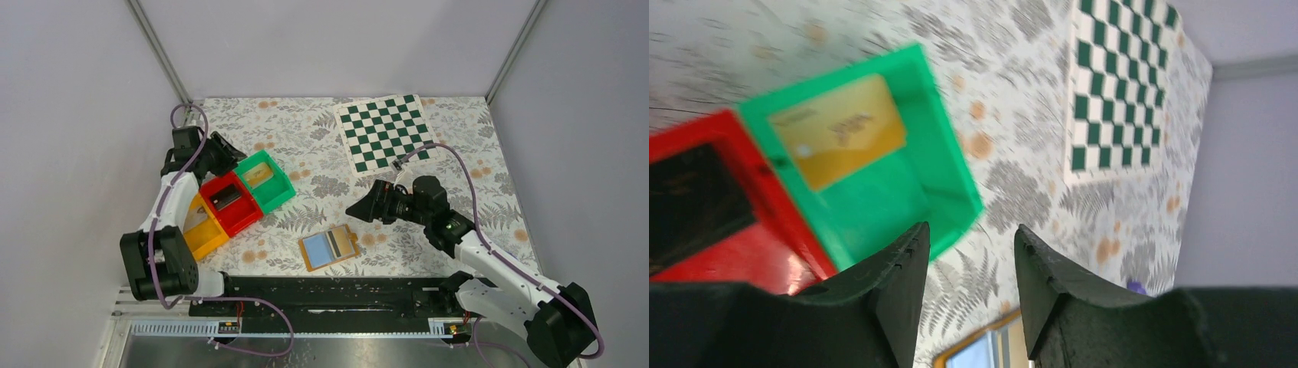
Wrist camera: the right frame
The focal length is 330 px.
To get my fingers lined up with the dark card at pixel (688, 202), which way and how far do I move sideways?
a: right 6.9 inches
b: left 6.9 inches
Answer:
b
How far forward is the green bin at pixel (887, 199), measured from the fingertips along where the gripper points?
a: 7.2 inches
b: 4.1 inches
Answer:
b
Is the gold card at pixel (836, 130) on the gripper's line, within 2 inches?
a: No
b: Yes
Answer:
a
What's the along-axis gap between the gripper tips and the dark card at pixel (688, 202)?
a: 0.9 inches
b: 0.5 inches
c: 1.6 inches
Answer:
c
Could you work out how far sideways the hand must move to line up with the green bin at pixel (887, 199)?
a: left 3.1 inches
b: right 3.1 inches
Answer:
a
